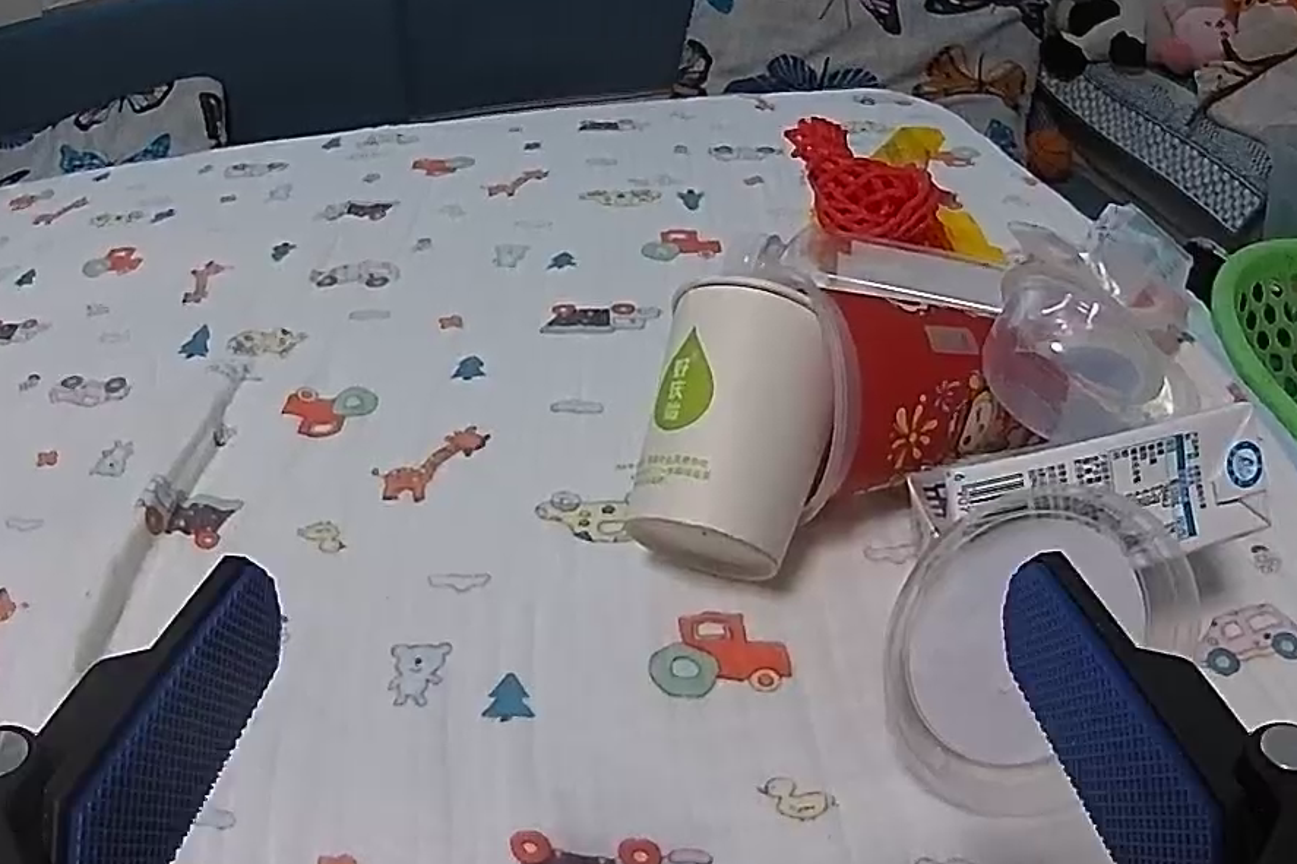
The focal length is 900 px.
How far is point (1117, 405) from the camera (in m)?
0.264
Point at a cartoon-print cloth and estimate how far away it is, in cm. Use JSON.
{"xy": [568, 863], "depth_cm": 21.1}
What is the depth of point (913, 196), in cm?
43.1
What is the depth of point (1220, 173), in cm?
103.6
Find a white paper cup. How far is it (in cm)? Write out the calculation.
Pixel: (739, 427)
Edge pixels: (654, 406), (827, 445)
Size in pixels = sqrt((827 - 654)^2 + (445 - 406)^2) = 177 px
Physical size ≈ 5.8 cm
Depth = focal length * physical size / size in pixels = 900 * 5.8 / 177 = 29.5 cm
